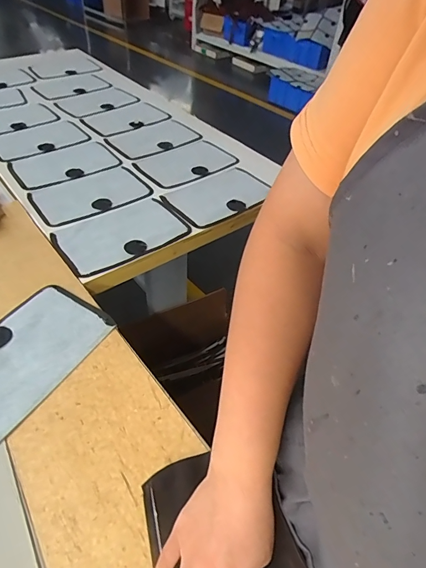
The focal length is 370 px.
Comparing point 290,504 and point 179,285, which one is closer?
point 290,504

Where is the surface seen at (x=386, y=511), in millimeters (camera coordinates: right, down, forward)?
(67, 88, 147)

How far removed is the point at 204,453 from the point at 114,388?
13.5 centimetres

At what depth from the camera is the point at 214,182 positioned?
0.810 metres

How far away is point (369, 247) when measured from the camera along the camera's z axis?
0.163 meters

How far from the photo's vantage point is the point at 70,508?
370 millimetres

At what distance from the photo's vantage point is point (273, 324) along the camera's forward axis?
0.965ft

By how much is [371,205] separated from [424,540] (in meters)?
0.130

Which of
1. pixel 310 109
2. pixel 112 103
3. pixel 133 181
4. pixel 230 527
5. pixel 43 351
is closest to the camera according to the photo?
pixel 310 109

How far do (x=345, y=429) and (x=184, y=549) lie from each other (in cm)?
21.6

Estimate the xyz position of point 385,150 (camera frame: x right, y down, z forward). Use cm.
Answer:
(7.6, -5.9, 16.6)

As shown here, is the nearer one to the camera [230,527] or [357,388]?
[357,388]

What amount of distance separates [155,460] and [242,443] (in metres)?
0.152

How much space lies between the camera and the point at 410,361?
0.479 ft

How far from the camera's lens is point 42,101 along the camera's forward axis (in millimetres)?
1047

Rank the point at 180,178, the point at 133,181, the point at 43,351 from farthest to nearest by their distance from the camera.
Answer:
the point at 180,178 > the point at 133,181 > the point at 43,351

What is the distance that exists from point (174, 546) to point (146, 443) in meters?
0.122

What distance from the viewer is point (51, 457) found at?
404 millimetres

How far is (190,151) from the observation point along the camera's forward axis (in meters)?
0.912

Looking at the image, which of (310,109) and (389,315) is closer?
(389,315)

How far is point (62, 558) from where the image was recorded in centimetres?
34.2

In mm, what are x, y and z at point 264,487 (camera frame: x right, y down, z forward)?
(40, 160, 297)

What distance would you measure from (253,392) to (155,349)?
86.5 centimetres
